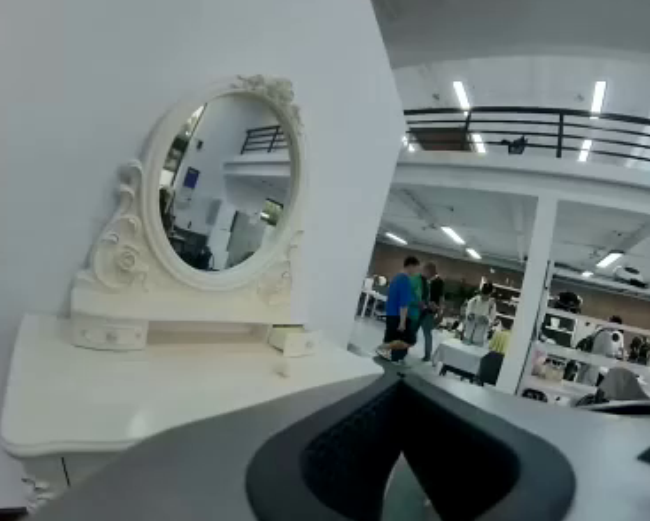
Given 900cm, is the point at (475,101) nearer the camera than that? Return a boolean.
True
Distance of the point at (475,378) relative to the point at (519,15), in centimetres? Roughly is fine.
They're about 536cm apart.
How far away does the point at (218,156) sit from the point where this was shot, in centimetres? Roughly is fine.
Approximately 80cm.
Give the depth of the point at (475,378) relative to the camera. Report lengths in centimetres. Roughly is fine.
Somewhere near 285cm.
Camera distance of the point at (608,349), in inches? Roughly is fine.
88in, roughly.
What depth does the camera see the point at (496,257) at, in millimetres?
Estimated at 5346mm.
